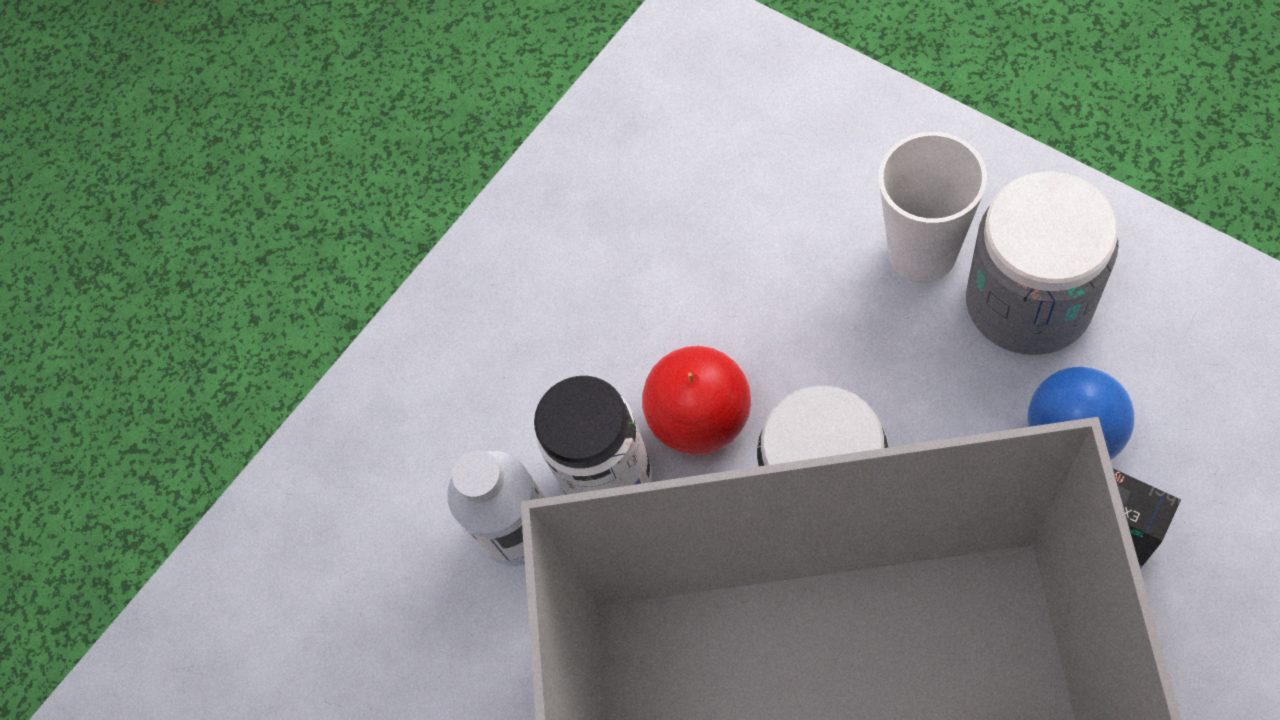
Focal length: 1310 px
Q1. Distance of the cup at column 929, row 191 relative to the jar at column 1041, row 262?
A1. about 13.0 cm

Q2. Estimate how far the bottle at column 492, row 502 lies from pixel column 962, row 115 in the physical scene.
A2. about 47.5 cm

Q3. Check which of the jar at column 1041, row 262 and pixel column 157, row 243 is farther from the camera.
A3. pixel column 157, row 243

